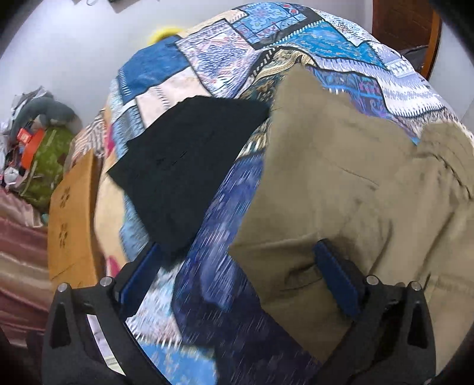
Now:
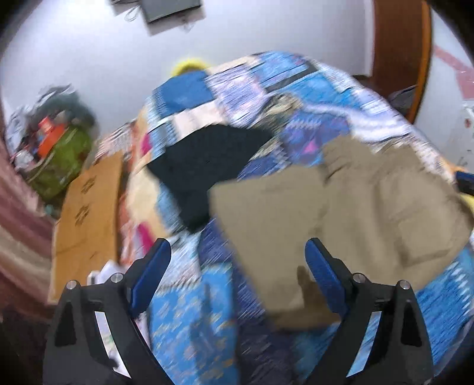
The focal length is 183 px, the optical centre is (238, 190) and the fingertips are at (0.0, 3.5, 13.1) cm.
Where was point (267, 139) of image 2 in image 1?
[263, 119]
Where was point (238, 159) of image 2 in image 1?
[221, 153]
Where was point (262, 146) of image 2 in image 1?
[255, 131]
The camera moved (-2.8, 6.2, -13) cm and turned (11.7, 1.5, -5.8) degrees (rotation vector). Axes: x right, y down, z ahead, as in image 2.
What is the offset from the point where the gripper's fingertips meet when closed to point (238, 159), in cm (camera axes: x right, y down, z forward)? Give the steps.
Same point in image 1: (221, 153)
Lens distortion: small
Without the rotation = (221, 153) rotated by (-11.7, -1.5, 5.8) degrees = (218, 189)
Parallax in y = 189 − 159 = 30 px
Pixels from centre = 189 − 190 = -1 px
Depth = (focal length × move down − pixels from centre × move ahead) / parallax = (183 × 6.2 − (-1) × (-13)) / 30 = (1134.6 − 13) / 30 = 1121.6 / 30 = 37.4 cm
Right of the camera = (x − centre x) × depth / focal length = (238 − 238) × 37.4 / 183 = 0.0 cm
Down from the camera = (y − centre y) × depth / focal length = (159 − 190) × 37.4 / 183 = -6.3 cm
Offset = (right, down, depth) − fingertips = (0.0, -6.3, 37.4) − (0.0, 3.5, 13.1) = (0.0, -9.8, 24.3) cm
Would closing now pinch that exact spot? no
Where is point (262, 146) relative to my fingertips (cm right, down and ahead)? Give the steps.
Same point in image 1: (255, 131)
Lens distortion: small
Without the rotation = (255, 131) rotated by (-11.7, -1.5, 5.8) degrees = (253, 172)
Parallax in y = 172 − 146 = 26 px
Pixels from centre = 172 − 190 = -18 px
Depth = (focal length × move down − pixels from centre × move ahead) / parallax = (183 × 6.2 − (-18) × (-13)) / 26 = (1134.6 − 234) / 26 = 900.6 / 26 = 34.6 cm
Right of the camera ≈ 4.7 cm
Down from the camera ≈ -8.6 cm
Offset = (right, down, depth) − fingertips = (4.7, -8.6, 34.6) − (0.0, 3.5, 13.1) = (4.7, -12.1, 21.5) cm
Would closing now pinch that exact spot? no
